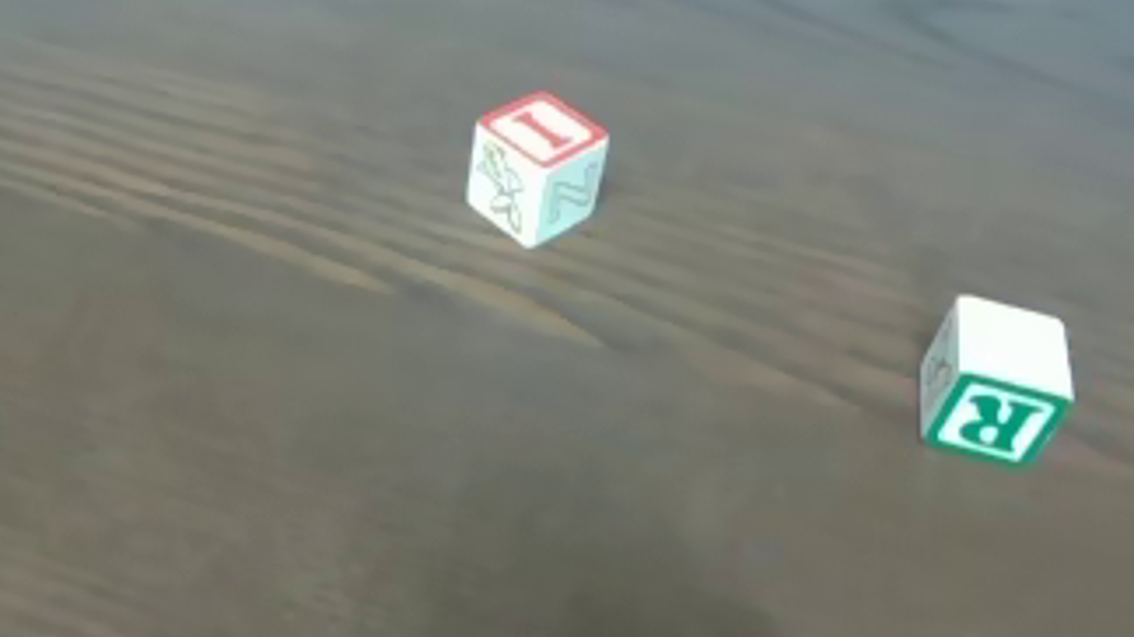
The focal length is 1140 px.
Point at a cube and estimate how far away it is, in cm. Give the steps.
Location: (540, 141)
Endpoints: (481, 124), (592, 209)
Size in pixels = √((592 - 481)² + (209 - 124)²) = 140 px
True size ≈ 4.4 cm
Distance = focal length × true size / size in pixels = 1140 × 4.4 / 140 = 35.8 cm
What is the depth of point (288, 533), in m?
0.265
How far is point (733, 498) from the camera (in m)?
0.290
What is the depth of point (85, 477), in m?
0.269
